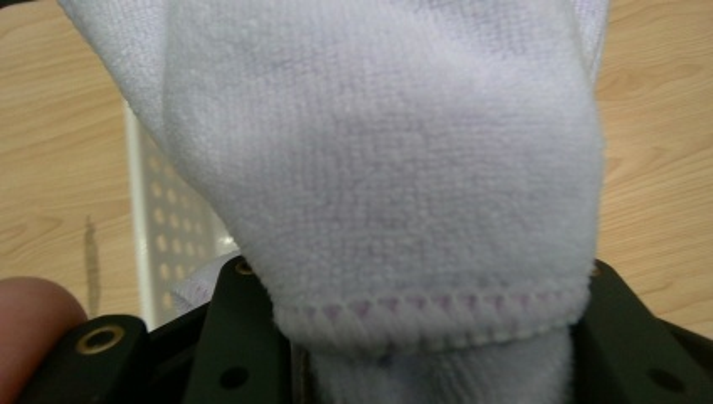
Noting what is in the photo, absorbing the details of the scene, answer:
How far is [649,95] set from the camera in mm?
287

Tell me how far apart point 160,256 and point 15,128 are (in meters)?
0.20

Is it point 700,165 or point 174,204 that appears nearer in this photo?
point 174,204

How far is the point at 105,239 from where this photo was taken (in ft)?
0.85

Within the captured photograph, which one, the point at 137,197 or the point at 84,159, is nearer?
the point at 137,197

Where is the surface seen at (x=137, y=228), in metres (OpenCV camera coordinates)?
(-0.108, 0.013, 0.179)

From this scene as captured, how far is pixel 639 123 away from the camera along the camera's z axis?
0.923 ft

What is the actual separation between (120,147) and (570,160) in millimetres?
305

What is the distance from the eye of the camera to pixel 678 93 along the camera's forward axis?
0.942 ft

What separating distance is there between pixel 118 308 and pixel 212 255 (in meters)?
0.07

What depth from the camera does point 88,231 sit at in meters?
0.26

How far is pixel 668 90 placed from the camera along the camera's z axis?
0.29m

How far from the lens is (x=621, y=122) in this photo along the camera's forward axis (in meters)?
0.28

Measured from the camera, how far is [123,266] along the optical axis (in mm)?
255

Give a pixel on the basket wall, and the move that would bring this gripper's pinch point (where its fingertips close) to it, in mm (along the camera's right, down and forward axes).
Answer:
(158,253), offset (-111, 24, 75)

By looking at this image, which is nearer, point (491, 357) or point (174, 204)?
point (491, 357)

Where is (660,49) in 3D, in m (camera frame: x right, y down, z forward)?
(0.247, -0.124, 0.295)

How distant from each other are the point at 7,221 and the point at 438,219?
1.102 feet
